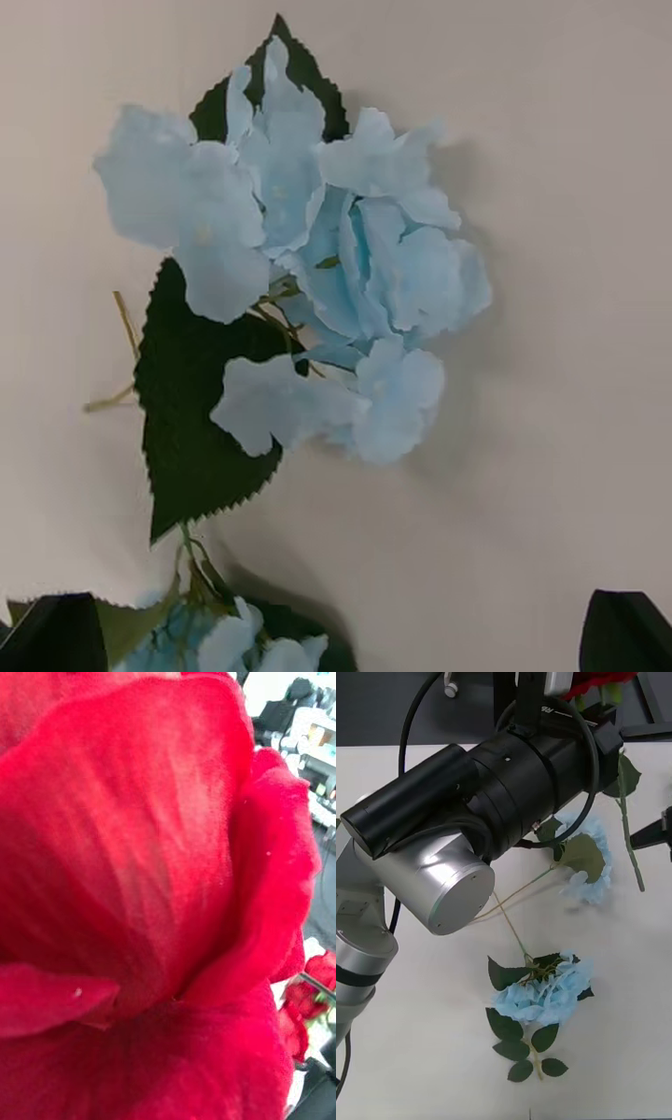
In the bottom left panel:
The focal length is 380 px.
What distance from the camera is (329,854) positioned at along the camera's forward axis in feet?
14.449

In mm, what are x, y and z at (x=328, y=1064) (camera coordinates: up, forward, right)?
(-110, 250, 105)

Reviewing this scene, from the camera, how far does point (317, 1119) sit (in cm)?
23.1

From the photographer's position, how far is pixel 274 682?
1.861 meters

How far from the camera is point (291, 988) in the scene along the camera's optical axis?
65.0 cm

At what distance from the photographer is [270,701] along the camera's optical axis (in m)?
1.882

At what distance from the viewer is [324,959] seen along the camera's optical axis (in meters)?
0.645

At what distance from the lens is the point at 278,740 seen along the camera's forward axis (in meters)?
1.947

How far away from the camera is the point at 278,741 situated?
197.0cm

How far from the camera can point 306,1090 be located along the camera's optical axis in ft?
0.819
